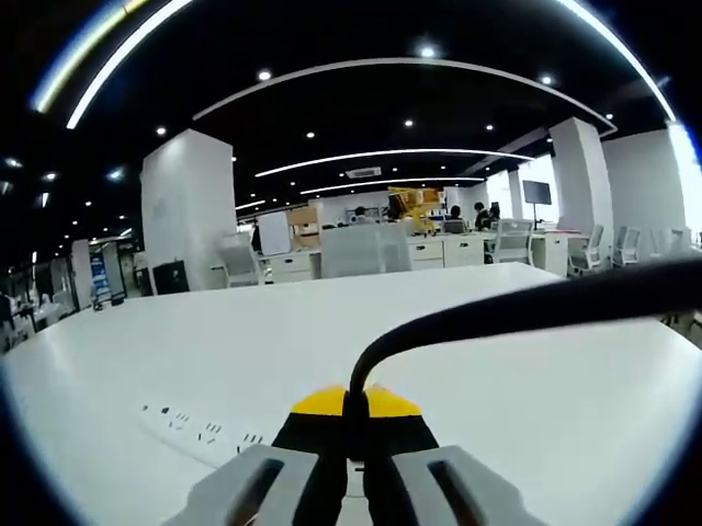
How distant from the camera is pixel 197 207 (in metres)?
2.198

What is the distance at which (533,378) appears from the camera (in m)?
0.155

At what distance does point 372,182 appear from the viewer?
476.7 centimetres

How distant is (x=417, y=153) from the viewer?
4367mm

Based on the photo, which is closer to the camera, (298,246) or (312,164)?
(298,246)

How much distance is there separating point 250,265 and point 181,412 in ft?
7.277

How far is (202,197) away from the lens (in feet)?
7.416

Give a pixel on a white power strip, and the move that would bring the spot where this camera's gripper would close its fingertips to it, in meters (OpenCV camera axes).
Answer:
[202, 430], offset (-0.144, 0.077, 0.009)

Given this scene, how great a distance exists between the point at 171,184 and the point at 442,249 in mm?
3080

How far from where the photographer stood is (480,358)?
0.696ft

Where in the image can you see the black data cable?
(493, 313)

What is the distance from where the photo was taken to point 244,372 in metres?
0.237

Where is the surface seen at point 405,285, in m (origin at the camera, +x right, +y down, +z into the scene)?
(0.121, 0.015, 0.548)

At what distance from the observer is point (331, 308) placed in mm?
440

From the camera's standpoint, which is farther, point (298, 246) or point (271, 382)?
point (298, 246)

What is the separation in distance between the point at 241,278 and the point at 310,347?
7.360ft

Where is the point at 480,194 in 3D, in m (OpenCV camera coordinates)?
(3.186, -2.141, 4.954)

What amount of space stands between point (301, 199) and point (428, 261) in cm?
379.2

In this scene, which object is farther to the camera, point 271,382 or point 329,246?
point 329,246
